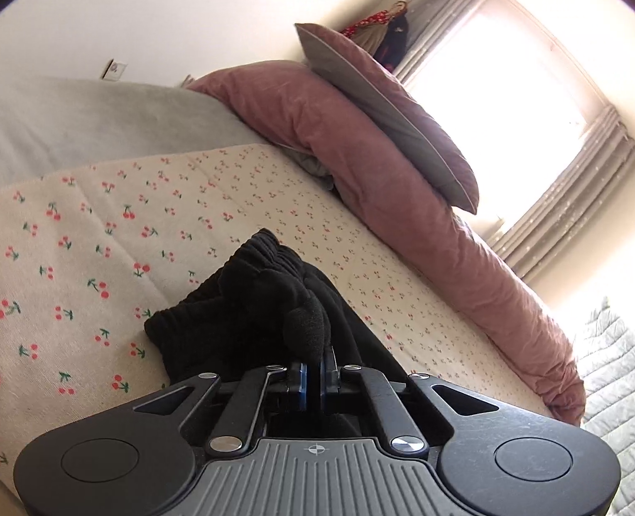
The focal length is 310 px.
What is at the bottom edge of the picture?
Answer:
A black and grey gripper
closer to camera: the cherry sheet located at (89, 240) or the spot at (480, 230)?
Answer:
the cherry sheet located at (89, 240)
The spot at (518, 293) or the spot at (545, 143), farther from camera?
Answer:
the spot at (545, 143)
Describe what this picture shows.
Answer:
A gripper holds a bunched-up black garment over a bed with a patterned sheet and pink bedding, near a bright curtained window.
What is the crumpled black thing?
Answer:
A piece of black clothing or fabric
